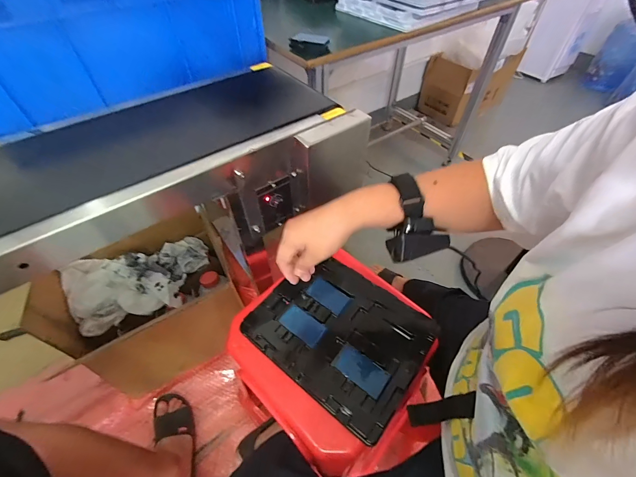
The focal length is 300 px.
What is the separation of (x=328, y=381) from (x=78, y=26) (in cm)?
72.7

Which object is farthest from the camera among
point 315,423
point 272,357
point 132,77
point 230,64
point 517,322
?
point 230,64

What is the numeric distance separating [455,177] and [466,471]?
30.2cm

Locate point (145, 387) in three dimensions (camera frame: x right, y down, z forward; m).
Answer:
(-0.487, 0.420, 0.839)

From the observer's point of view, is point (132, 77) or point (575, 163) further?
point (132, 77)

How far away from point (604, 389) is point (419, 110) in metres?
2.133

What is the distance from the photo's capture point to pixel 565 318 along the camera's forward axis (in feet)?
0.666

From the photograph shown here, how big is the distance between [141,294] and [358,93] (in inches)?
58.65

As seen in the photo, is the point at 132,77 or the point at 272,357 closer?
the point at 272,357

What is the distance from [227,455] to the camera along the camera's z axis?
0.798m

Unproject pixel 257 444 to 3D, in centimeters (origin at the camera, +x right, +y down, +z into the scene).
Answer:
(-12.4, 42.8, 61.8)

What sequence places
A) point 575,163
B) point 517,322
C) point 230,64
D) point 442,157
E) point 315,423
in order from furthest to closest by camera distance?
point 442,157, point 230,64, point 315,423, point 517,322, point 575,163

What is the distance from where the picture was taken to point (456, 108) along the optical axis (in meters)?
1.856

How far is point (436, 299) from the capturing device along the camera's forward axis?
2.226 feet

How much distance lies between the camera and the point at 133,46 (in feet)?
1.870

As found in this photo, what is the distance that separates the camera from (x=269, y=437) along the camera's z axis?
0.615 m

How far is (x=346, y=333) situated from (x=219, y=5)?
0.669 metres

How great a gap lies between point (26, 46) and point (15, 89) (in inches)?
2.99

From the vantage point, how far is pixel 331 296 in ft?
1.820

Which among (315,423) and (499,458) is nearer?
(499,458)

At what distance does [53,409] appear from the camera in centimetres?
86.4

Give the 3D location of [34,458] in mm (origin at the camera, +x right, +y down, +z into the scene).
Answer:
(-458, 356, 481)

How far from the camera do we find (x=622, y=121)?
0.189m
